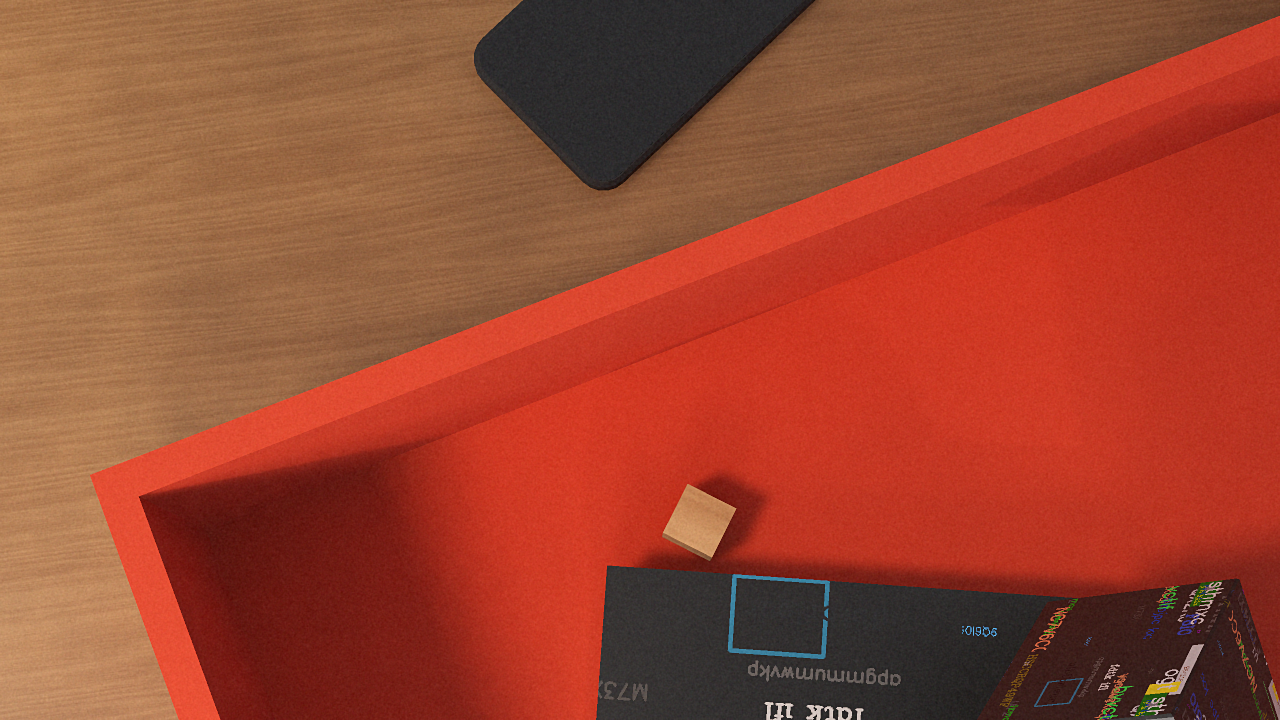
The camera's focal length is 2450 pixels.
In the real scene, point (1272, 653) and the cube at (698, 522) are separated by 19.6 cm, point to point.
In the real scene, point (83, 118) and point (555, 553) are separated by 21.9 cm, point to point.
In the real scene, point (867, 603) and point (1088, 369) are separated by 11.3 cm, point to point.
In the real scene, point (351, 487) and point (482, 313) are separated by 7.3 cm, point to point.
